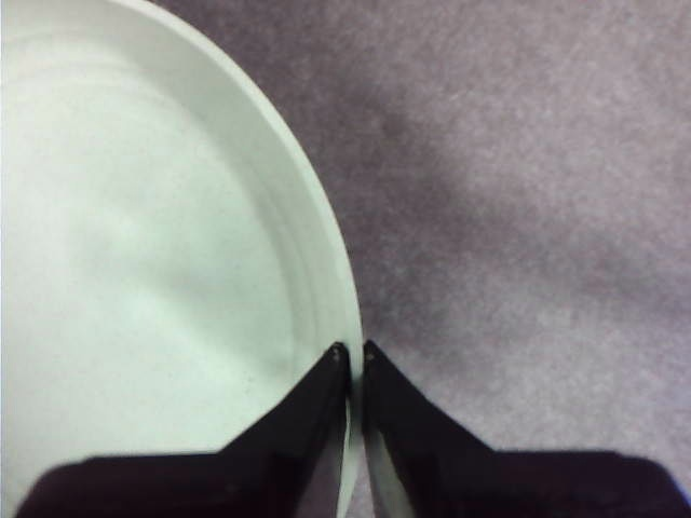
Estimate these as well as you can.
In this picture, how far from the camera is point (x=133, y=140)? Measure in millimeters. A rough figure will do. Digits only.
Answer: 155
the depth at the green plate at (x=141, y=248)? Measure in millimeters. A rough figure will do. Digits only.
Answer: 162
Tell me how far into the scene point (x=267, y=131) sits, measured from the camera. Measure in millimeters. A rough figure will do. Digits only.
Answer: 125
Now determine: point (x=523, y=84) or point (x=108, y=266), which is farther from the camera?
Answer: point (x=108, y=266)
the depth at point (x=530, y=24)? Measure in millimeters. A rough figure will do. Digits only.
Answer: 138
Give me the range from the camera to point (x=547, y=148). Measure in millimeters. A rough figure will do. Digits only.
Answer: 142
